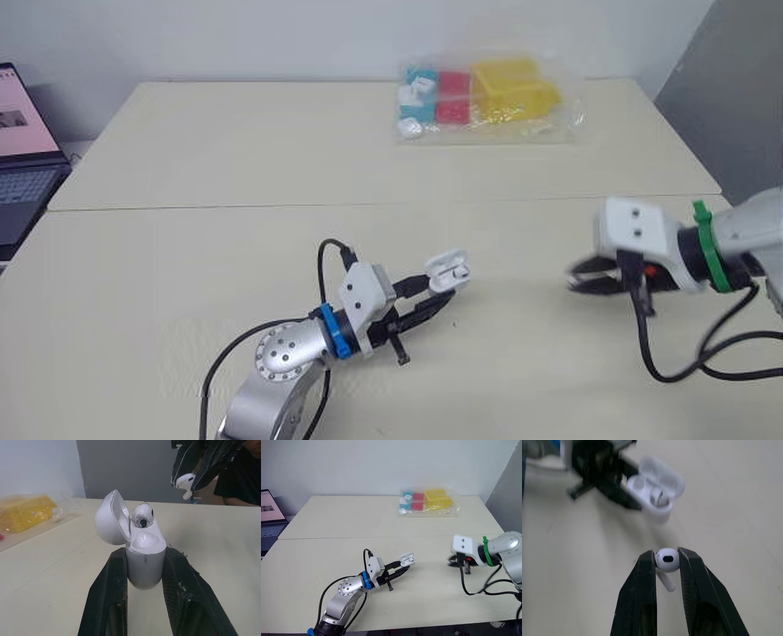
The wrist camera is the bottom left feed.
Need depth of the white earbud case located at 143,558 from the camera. approx. 7.6 centimeters
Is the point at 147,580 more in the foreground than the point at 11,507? yep
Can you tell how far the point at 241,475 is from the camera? approx. 87.2 centimeters
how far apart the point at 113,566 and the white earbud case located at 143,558 approx. 1.5 centimeters
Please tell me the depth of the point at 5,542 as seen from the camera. approx. 40.0 centimeters
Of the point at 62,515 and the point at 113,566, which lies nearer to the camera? the point at 113,566
